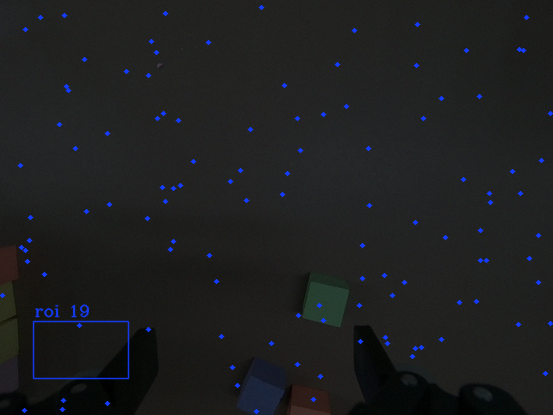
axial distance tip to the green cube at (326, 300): 331 mm
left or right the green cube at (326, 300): right
